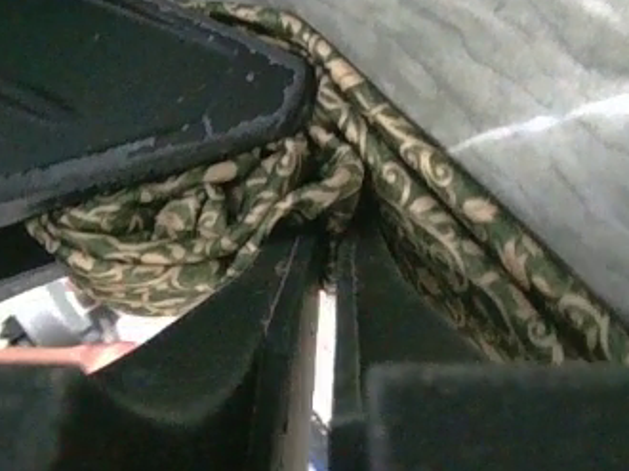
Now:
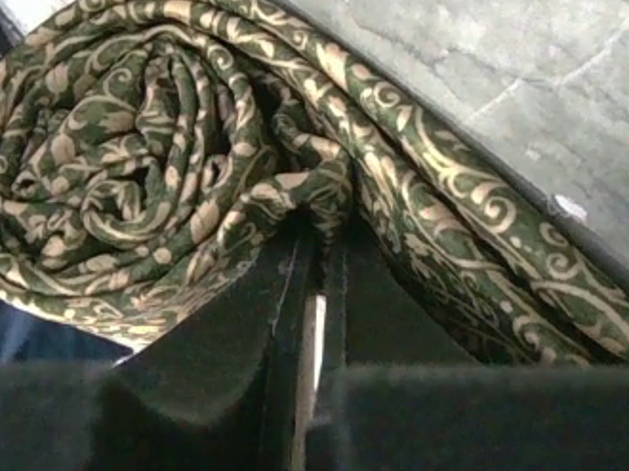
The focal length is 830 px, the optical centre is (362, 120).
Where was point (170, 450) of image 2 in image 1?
on the gripper
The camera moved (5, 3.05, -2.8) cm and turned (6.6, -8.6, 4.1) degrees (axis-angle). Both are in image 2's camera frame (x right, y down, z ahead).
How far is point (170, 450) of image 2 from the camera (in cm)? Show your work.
In image 1: it moves with the camera, so can't triangulate
Depth by eye ≈ 4.3 cm
